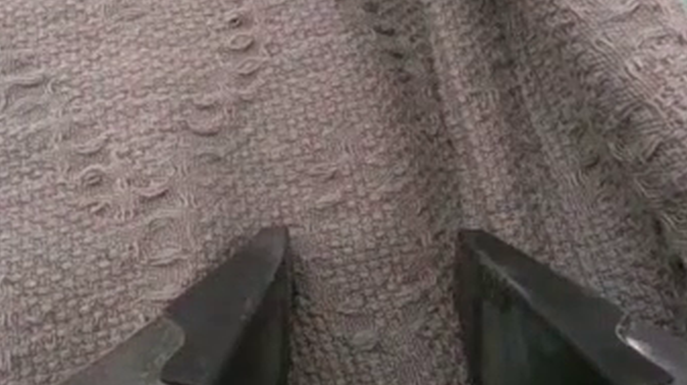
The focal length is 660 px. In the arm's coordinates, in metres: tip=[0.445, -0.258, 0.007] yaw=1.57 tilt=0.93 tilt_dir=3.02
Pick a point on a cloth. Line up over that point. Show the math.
Cloth: pixel (92, 21)
Spot straight below the gripper: (368, 266)
Error right in the picture ≈ -0.053 m
Error up in the picture ≈ 0.048 m
Picture right, in the arm's axes = (cos(yaw), sin(yaw)) = (cos(1.57), sin(1.57)) = (0.001, 1.000)
Picture up, in the arm's axes = (-sin(yaw), cos(yaw)) = (-1.000, 0.001)
Move = error right × picture right + error up × picture up = -0.053 × (0.001, 1.000) + 0.048 × (-1.000, 0.001) = (-0.048, -0.053) m
Target = tip + move = (0.445, -0.258) + (-0.048, -0.053) = (0.397, -0.311) m
Length of the move = √((-0.048)² + (-0.053)²) = 0.072 m
Already lined up (within 0.02 m)? 0.072 ≥ 0.02, so no
